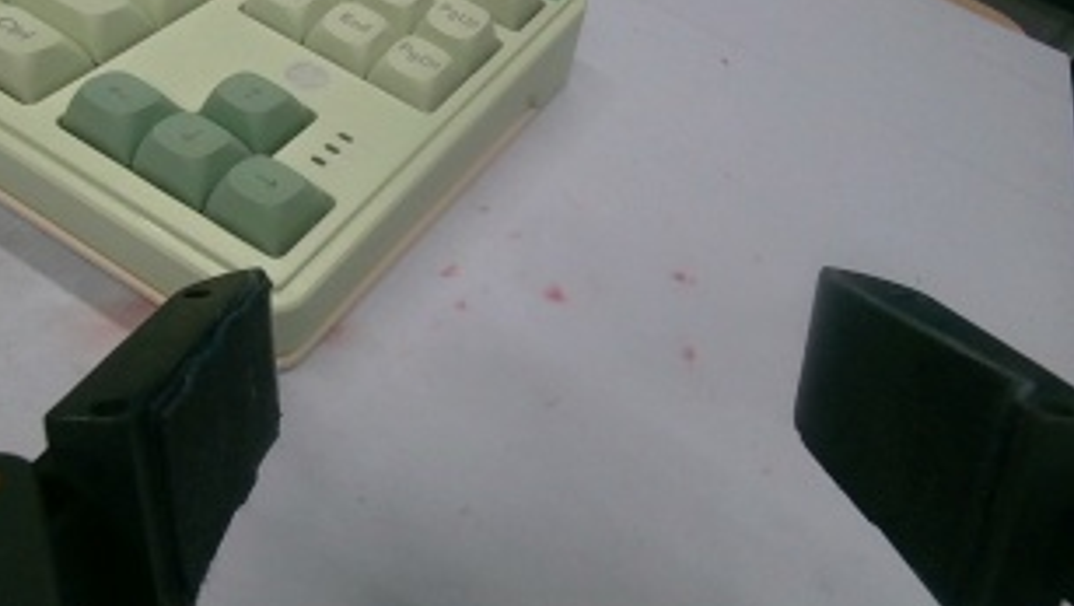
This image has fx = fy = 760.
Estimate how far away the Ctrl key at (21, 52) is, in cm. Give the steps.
Real span ≈ 1.6 cm
Endpoints: (1, 85), (40, 22)
Apparent span = sqrt((40 - 1)^2 + (85 - 22)^2) = 74 px
Distance = focal length * real span / apparent span = 760 * 1.6 / 74 = 16.4 cm
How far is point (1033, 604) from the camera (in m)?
0.071
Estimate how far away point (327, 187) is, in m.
0.163
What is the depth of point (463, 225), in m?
0.200
